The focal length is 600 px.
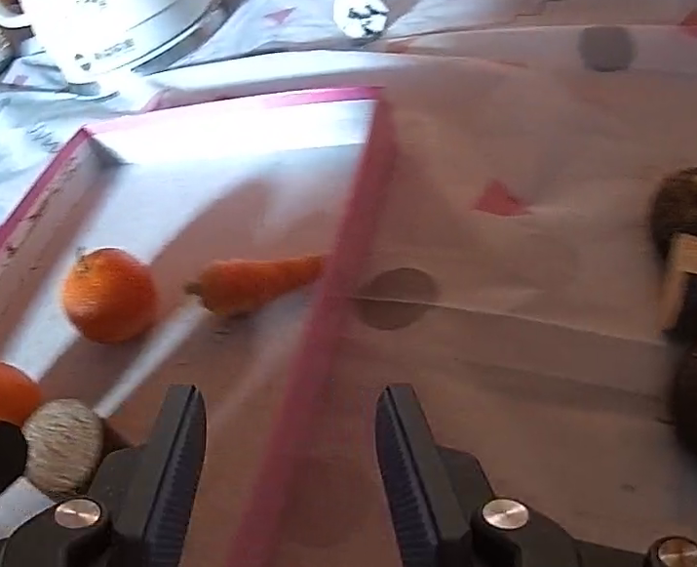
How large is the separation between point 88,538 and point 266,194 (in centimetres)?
22.4

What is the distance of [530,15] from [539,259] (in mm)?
199

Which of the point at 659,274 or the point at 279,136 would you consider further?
the point at 279,136

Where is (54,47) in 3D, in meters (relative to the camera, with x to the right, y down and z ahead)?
(-0.235, -0.188, 0.414)

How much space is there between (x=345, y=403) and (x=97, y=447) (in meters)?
0.083

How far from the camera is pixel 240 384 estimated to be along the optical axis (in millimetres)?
214

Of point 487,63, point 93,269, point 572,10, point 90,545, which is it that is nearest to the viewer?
point 90,545

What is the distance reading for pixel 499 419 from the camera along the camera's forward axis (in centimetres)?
18.5

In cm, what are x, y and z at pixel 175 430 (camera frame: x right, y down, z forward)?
(-2.9, 2.6, 9.8)

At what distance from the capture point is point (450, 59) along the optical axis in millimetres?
302

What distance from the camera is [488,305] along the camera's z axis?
213mm

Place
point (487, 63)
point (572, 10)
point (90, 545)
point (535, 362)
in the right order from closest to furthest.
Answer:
point (90, 545)
point (535, 362)
point (487, 63)
point (572, 10)

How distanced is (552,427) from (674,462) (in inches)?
1.66

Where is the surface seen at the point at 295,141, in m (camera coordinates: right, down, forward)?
(-0.026, -0.071, 0.296)

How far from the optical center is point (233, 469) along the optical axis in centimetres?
19.1

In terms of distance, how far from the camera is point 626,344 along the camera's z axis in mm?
191

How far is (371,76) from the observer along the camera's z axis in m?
0.315

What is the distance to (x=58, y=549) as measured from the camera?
0.066 metres

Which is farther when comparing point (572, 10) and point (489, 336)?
point (572, 10)

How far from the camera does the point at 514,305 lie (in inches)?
8.32

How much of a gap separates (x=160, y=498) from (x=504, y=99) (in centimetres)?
25.8

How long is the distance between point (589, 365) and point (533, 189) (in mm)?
88

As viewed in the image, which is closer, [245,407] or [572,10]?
[245,407]
